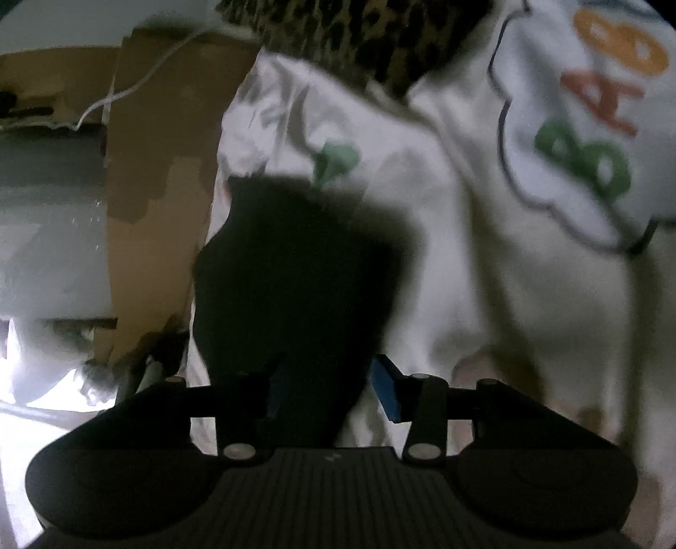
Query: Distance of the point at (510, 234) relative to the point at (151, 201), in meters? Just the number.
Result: 0.590
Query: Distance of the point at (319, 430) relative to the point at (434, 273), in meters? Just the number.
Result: 0.148
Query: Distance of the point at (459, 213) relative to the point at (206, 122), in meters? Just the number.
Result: 0.457
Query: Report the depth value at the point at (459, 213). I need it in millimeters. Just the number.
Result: 140
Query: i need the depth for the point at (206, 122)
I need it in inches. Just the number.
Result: 16.9
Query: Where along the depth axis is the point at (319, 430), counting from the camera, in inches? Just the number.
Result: 8.8
